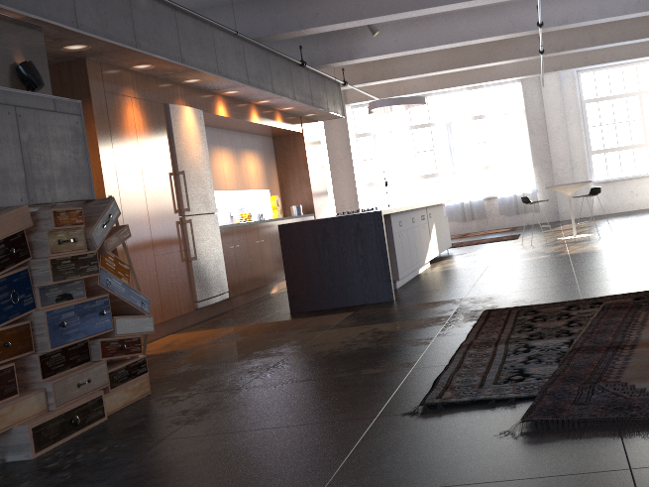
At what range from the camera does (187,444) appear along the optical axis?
4333 mm

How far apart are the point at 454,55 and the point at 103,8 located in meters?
10.4

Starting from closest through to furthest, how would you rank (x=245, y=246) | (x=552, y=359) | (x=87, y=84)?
(x=552, y=359)
(x=87, y=84)
(x=245, y=246)

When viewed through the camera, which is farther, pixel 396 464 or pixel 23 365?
pixel 23 365

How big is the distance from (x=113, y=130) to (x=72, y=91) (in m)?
0.52

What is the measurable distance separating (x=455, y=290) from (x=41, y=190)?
4.55 meters

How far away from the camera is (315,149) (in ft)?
51.5

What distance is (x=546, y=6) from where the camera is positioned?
13642 mm

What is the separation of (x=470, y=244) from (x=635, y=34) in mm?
5144

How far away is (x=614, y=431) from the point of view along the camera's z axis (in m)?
3.33

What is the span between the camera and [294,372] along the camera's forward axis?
5.85 metres

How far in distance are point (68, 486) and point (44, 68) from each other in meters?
3.89

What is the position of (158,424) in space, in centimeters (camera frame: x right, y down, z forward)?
(-89, 97, 493)

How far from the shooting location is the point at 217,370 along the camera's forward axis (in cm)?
646

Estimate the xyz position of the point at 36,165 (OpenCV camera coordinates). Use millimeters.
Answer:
(-2000, -552, 6411)

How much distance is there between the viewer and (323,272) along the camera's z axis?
9425 millimetres

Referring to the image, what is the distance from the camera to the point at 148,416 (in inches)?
205

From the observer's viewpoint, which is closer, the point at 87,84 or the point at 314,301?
the point at 87,84

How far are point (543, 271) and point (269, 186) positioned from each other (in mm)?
6010

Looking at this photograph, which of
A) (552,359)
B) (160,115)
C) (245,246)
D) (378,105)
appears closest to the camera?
(552,359)

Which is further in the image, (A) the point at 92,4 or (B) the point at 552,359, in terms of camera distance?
(A) the point at 92,4

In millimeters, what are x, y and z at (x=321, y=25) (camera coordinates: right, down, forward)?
(-39, -2886, 11616)

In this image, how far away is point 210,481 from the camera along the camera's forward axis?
3.64 m
